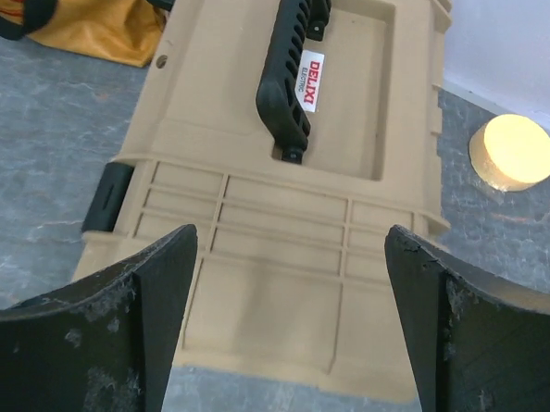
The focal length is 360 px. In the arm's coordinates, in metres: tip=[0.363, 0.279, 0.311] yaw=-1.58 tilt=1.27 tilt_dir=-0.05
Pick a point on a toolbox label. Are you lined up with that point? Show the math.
Toolbox label: pixel (311, 60)
Going straight down, the gripper lands at: (271, 268)
Offset right in the image: about 0.031 m
Offset up in the image: about 0.173 m
Image right, in the arm's axes = (cos(yaw), sin(yaw)) = (cos(-1.58), sin(-1.58)) = (-0.009, -1.000)
Image up, in the arm's axes = (-sin(yaw), cos(yaw)) = (1.000, -0.009)
Move = offset right * image right + offset up * image up = 0.031 * (-0.009, -1.000) + 0.173 * (1.000, -0.009) = (0.173, -0.033) m
New position = tip + move = (0.363, 0.279) + (0.173, -0.033) = (0.536, 0.246) m
Length of the move = sqrt(0.173^2 + (-0.033)^2) = 0.176 m
Lined up (within 0.02 m)? 0.176 >= 0.02, so no
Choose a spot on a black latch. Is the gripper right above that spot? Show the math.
Black latch: pixel (102, 215)
Going straight down, the gripper lands at: (271, 268)
Offset right in the image: about -0.110 m
Offset up in the image: about 0.035 m
Image right, in the arm's axes = (cos(yaw), sin(yaw)) = (cos(-1.58), sin(-1.58)) = (-0.009, -1.000)
Image up, in the arm's axes = (-sin(yaw), cos(yaw)) = (1.000, -0.009)
Move = offset right * image right + offset up * image up = -0.110 * (-0.009, -1.000) + 0.035 * (1.000, -0.009) = (0.036, 0.110) m
New position = tip + move = (0.363, 0.279) + (0.036, 0.110) = (0.399, 0.389) m
Length of the move = sqrt(0.036^2 + 0.110^2) = 0.116 m
Lined up (within 0.02 m)? 0.116 >= 0.02, so no
